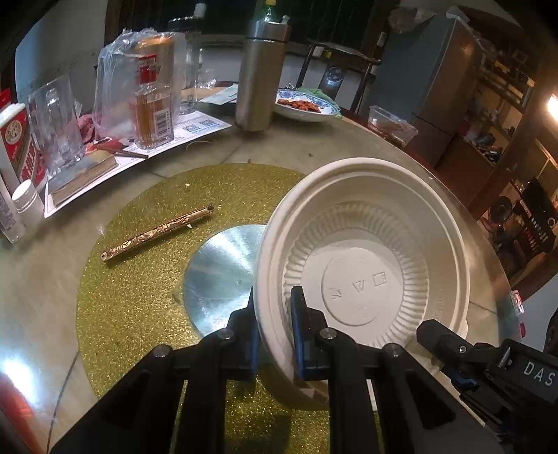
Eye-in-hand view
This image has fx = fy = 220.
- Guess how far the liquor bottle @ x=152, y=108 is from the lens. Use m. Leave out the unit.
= 0.202
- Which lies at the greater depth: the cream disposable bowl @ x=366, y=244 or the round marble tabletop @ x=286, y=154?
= round marble tabletop
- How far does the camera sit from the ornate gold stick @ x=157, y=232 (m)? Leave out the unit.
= 0.162
